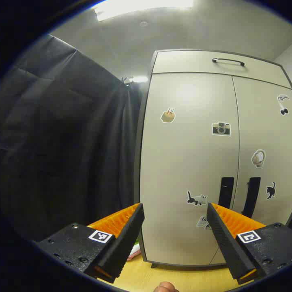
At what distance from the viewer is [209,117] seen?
0.928 ft

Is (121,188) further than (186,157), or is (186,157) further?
(121,188)

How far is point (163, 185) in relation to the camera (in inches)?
12.11

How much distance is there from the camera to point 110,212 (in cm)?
80.8

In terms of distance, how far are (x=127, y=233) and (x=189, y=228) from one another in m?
0.289

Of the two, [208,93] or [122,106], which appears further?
[122,106]

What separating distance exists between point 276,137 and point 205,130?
212mm

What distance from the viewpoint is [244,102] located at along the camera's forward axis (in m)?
0.251

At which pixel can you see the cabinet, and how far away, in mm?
(221, 162), 266 mm

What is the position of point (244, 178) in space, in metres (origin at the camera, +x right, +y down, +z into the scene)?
(0.236, 0.093, 0.238)

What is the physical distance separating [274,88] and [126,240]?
524 millimetres

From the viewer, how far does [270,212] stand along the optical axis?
0.189 m

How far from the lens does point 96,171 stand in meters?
0.788

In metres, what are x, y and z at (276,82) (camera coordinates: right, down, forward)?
(0.402, -0.251, 0.209)

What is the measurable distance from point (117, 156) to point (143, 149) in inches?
26.05

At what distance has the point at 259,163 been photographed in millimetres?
227

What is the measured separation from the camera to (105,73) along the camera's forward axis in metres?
0.813
